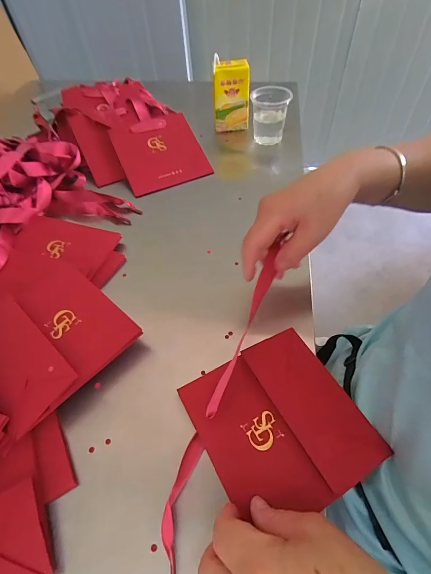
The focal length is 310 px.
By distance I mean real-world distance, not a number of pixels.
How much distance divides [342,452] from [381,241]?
3.984 ft

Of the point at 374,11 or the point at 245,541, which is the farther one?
the point at 374,11

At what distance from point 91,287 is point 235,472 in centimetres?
24.2

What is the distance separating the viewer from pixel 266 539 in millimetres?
181

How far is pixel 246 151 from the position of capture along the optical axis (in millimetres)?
661

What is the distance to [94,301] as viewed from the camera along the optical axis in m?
0.342

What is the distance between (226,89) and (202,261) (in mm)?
327

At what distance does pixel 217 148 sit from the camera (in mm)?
641

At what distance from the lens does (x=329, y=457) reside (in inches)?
10.14

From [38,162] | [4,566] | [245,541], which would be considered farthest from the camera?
[38,162]

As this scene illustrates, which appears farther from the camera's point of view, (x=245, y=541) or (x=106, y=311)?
(x=106, y=311)

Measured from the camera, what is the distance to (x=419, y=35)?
0.383 m

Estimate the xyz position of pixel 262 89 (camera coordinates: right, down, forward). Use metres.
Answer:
(0.085, -0.355, 0.555)

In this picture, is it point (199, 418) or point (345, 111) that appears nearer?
point (199, 418)

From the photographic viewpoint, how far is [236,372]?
0.300m

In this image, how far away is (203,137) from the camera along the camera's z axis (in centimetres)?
62.3

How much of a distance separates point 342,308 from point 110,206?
3.678 feet

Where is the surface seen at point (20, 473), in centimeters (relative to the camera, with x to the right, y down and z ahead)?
(-16.1, 15.4, 25.5)

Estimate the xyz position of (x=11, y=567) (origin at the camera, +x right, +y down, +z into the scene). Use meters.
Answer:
(-0.148, 0.203, 0.223)

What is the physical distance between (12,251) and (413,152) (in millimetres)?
485

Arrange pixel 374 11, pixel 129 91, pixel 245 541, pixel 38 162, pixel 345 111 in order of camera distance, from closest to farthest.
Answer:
pixel 245 541 < pixel 374 11 < pixel 345 111 < pixel 38 162 < pixel 129 91

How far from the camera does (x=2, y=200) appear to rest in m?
0.464

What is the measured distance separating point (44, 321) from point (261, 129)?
19.48 inches
